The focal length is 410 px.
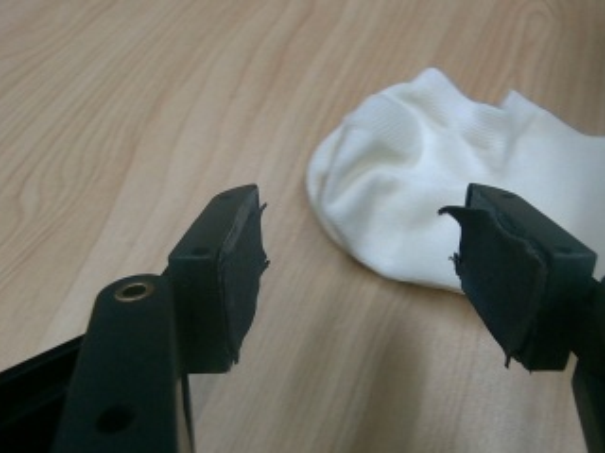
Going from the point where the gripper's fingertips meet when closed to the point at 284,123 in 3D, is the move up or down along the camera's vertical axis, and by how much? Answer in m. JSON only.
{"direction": "up", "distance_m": 0.046}

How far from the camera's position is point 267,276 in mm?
140

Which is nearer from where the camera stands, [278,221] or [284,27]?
[278,221]

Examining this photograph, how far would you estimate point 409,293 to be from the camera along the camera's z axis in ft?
0.43

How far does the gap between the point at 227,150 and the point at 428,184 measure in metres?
0.09

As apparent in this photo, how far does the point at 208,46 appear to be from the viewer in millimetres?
206

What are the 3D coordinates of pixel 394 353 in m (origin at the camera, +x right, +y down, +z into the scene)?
(0.028, 0.039, 0.123)

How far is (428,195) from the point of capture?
11.9 cm

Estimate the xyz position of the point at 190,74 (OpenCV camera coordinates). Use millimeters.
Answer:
(-52, -71, 196)

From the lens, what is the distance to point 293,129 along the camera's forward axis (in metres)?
0.17

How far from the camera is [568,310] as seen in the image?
6.0cm

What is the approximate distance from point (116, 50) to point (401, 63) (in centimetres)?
14.0

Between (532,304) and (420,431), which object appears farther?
(420,431)

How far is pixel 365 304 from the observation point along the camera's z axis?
0.433 feet

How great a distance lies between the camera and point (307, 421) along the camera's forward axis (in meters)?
0.12

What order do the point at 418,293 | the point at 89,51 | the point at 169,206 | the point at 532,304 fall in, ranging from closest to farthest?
the point at 532,304, the point at 418,293, the point at 169,206, the point at 89,51

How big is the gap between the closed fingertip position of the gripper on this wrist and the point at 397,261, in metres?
0.02

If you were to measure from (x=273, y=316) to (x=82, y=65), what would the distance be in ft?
0.53

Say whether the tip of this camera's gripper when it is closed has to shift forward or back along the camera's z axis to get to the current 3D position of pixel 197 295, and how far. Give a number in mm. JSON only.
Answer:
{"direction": "back", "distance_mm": 42}

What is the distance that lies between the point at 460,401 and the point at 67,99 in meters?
0.20

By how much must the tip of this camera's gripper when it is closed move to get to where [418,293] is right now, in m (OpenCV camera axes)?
(0.020, 0.020, 0.022)

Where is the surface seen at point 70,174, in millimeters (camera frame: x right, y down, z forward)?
(-91, -21, 169)

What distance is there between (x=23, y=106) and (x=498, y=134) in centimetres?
20.0

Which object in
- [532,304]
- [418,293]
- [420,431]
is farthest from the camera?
[418,293]

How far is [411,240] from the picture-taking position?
119 mm

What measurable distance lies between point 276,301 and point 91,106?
0.417ft

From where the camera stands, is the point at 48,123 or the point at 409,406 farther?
the point at 48,123
